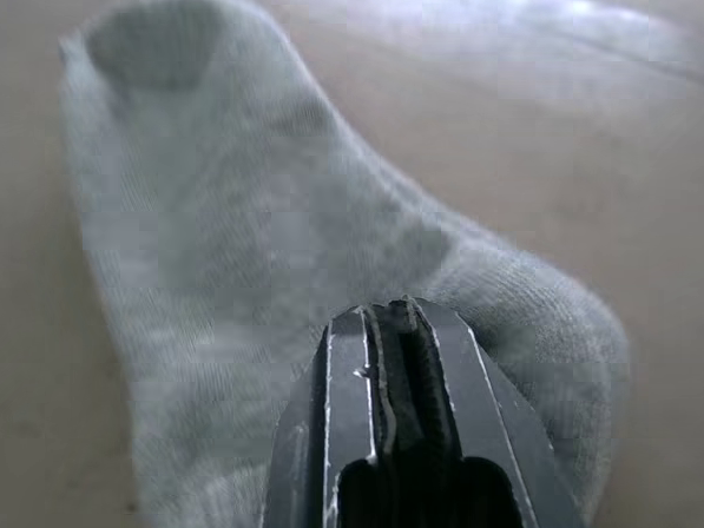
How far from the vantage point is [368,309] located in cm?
8.6

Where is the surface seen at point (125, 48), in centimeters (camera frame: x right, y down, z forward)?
(-7.0, -6.6, 14.1)

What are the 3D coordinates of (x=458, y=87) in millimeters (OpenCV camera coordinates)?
(36, -60, 159)

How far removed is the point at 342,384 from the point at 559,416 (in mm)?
41

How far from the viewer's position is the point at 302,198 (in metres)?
0.121

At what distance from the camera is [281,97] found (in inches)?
5.15

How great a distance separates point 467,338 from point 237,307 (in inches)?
2.32

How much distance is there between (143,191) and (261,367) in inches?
2.56

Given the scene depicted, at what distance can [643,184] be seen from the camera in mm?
132

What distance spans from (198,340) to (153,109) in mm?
78

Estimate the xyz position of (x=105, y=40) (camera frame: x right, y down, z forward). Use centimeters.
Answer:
(-7.6, -6.9, 14.1)

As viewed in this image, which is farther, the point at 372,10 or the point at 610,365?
the point at 372,10

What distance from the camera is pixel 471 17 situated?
0.588 feet

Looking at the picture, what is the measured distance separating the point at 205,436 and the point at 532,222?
0.099 meters

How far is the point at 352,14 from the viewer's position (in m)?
0.182

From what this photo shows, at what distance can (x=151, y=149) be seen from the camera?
0.449ft

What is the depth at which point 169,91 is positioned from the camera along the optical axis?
0.141 metres

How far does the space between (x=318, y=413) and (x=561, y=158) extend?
11.5cm

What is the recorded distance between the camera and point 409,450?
2.44 inches

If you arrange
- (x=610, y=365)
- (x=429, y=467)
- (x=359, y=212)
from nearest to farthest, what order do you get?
(x=429, y=467) → (x=610, y=365) → (x=359, y=212)

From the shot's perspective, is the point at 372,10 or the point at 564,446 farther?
the point at 372,10

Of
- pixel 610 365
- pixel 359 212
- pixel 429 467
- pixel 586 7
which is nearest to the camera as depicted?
pixel 429 467

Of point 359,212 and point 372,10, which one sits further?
point 372,10
